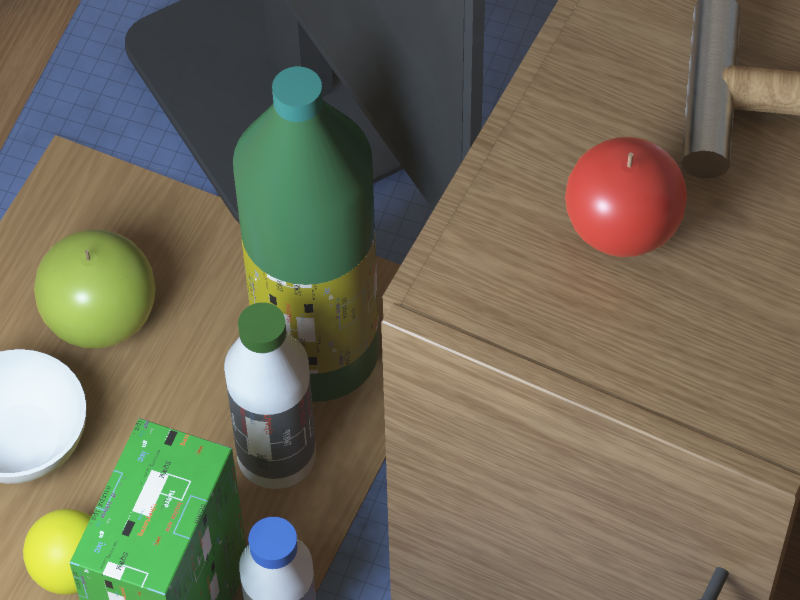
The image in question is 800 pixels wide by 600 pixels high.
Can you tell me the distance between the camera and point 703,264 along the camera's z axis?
1388mm

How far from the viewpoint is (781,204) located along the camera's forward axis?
140.8cm

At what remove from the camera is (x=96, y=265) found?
1737 millimetres

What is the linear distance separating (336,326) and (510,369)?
34.9cm

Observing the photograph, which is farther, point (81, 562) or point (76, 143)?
point (76, 143)

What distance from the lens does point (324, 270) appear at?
5.329 ft

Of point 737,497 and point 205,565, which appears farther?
point 205,565

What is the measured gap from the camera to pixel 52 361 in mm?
1740

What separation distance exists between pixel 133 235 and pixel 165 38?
0.568ft

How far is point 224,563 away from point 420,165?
0.949ft

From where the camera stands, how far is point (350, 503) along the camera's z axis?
5.662ft

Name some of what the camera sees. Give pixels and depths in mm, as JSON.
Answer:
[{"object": "bottle", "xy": [312, 229], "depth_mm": 1581}, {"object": "box", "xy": [164, 523], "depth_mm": 1535}]

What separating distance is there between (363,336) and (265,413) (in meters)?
0.114

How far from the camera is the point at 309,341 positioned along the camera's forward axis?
169.7 cm

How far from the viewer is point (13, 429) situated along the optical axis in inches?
69.07

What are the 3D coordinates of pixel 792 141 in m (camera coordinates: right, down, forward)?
(0.222, -0.090, 1.430)

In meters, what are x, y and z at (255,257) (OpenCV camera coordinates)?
(-0.094, -0.027, 1.636)

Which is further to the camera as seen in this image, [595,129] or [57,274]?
[57,274]
